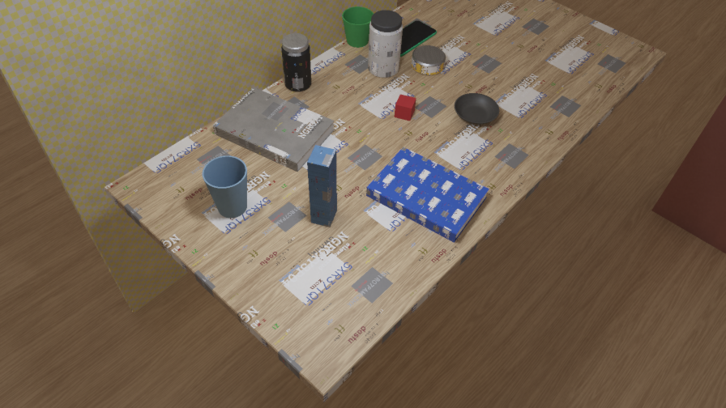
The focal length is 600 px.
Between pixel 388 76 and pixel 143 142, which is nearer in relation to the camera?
pixel 388 76

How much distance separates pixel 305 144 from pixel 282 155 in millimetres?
58

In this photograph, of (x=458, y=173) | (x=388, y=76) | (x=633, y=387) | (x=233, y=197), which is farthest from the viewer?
(x=633, y=387)

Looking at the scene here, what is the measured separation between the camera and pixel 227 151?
1323mm

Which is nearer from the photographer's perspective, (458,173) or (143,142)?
(458,173)

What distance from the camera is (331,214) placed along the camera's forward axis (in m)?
1.184

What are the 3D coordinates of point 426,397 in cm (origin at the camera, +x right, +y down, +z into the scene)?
(19.9, 60.9, 188.2)

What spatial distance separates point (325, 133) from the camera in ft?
4.410

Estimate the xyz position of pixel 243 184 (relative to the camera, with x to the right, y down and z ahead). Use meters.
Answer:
(-0.228, -0.038, 1.143)

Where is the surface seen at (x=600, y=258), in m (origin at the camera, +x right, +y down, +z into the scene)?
(0.886, 0.204, 2.236)

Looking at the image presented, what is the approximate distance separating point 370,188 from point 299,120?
0.254 meters

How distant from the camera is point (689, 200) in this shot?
2238mm

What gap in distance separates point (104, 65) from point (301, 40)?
1.565ft

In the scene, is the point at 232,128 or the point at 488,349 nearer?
the point at 232,128

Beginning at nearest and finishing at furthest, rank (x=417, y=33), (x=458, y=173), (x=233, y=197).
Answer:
1. (x=233, y=197)
2. (x=458, y=173)
3. (x=417, y=33)

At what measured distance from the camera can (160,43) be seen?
151.0 centimetres

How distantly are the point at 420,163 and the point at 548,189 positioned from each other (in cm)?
132.8

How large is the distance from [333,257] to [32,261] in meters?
1.517

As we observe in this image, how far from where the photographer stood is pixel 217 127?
1.331m

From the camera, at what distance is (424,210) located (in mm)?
1196

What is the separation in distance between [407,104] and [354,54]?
10.54 inches

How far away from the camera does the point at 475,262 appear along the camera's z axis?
220.9 cm

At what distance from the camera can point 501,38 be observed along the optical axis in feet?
5.305
